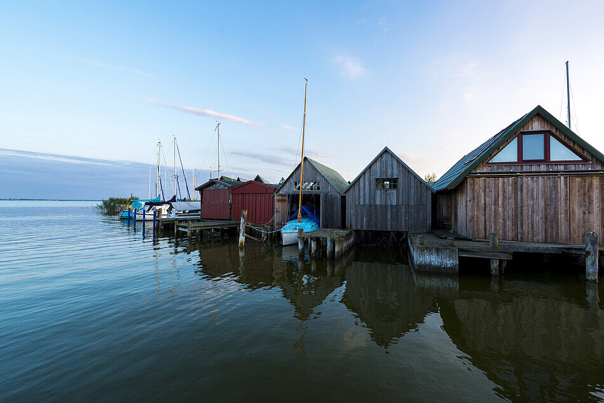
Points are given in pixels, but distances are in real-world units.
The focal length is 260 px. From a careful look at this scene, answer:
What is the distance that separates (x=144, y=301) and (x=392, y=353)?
9482 mm

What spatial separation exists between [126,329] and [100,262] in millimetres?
12130

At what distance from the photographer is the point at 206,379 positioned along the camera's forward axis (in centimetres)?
581

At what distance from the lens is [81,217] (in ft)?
212

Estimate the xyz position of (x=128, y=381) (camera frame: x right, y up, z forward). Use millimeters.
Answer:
(-3720, -3883, 5724)

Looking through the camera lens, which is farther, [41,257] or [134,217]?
[134,217]

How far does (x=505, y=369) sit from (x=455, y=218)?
45.7ft

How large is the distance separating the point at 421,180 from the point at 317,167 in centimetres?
972

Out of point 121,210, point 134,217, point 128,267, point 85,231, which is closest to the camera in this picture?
point 128,267

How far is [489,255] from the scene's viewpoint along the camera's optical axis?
41.5 ft

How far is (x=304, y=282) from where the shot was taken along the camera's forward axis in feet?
44.0

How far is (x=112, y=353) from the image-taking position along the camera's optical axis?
6840 millimetres

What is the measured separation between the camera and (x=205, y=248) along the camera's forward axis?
23.9 metres

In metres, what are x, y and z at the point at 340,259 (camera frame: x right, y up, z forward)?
(2.84, -4.25, 18.77)

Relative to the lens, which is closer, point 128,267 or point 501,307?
point 501,307

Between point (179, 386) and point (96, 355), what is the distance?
2.93 meters

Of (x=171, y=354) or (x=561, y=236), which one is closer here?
(x=171, y=354)

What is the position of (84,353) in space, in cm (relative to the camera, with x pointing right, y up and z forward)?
(-560, -392, 689)

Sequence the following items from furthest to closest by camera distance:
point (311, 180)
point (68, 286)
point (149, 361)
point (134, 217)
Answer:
point (134, 217) > point (311, 180) > point (68, 286) > point (149, 361)

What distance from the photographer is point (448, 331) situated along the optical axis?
25.9 ft

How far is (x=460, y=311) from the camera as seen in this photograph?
30.5ft

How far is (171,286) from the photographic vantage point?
495 inches

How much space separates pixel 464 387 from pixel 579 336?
16.4 ft
